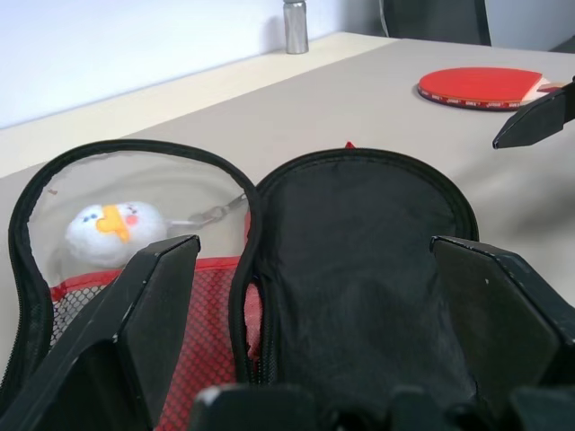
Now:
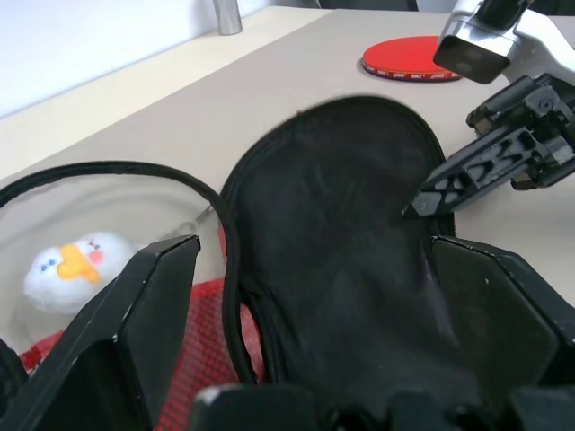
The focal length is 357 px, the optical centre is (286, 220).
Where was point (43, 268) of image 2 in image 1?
[85, 219]
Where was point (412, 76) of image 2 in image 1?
[467, 103]
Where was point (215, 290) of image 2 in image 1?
[229, 266]
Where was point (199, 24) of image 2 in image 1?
[268, 43]
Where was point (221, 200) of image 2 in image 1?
[255, 191]
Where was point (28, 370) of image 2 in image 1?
[54, 301]
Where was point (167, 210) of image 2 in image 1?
[204, 194]
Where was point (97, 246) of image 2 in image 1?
[134, 211]
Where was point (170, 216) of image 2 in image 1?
[205, 200]
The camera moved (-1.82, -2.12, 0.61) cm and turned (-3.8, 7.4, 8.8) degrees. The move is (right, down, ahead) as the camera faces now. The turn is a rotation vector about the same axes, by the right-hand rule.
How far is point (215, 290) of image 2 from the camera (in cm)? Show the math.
In image 1: (229, 266)
Lens distortion: small
Without the rotation = (229, 266) rotated by (3.8, -7.4, -8.8) degrees = (187, 255)
Parallax in y = 255 − 290 = -35 px
Pixels from centre = 255 − 220 = 35 px
Depth = (focal length × move down − pixels from centre × move ahead) ÷ parallax = (357 × (-2.12) − 35 × 0.61) ÷ (-35) = (-756.84 − 21.35) ÷ (-35) = -778.19 ÷ (-35) = 22.2 cm
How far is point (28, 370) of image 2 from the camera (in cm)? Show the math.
In image 1: (54, 301)
Lens distortion: small
Without the rotation = (54, 301) rotated by (3.8, -7.4, -8.8) degrees = (2, 324)
Parallax in y = 324 − 370 = -46 px
Pixels from centre = 324 − 220 = 104 px
Depth = (focal length × move down − pixels from centre × move ahead) ÷ parallax = (357 × (-2.12) − 104 × 0.61) ÷ (-46) = (-756.84 − 63.44) ÷ (-46) = -820.28 ÷ (-46) = 17.8 cm
